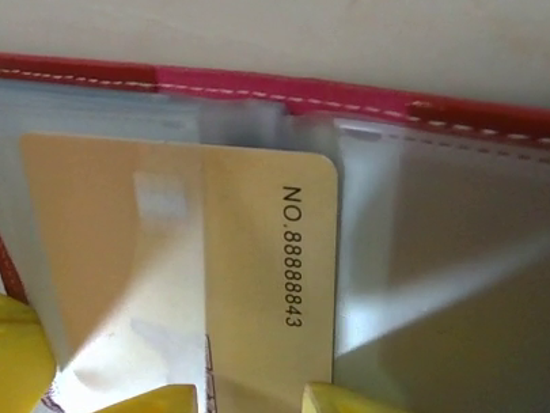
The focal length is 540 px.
### Compared with point column 505, row 391, is point column 121, row 317 closer to the camera?
1. No
2. Yes
1. No

### Say the depth of point column 318, row 88.
1. 16.0cm
2. 7.4cm
2. 7.4cm

### Is the camera closer to point column 2, row 49 than to point column 238, row 169?
1. Yes
2. No
2. No

